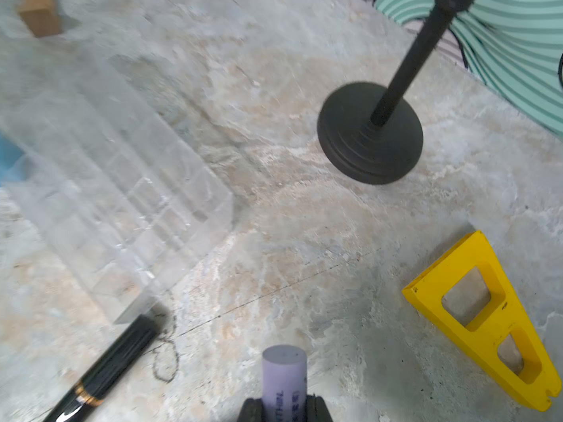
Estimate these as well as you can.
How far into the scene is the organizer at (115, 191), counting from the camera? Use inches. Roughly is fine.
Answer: 8
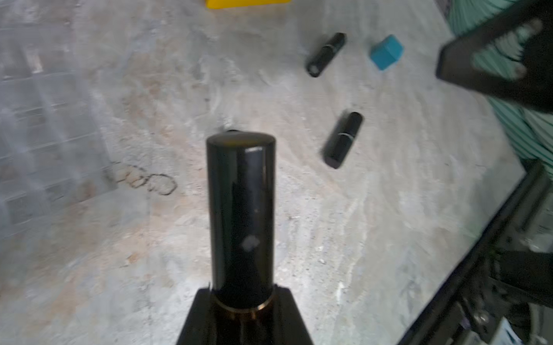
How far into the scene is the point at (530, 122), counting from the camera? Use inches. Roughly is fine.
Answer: 24
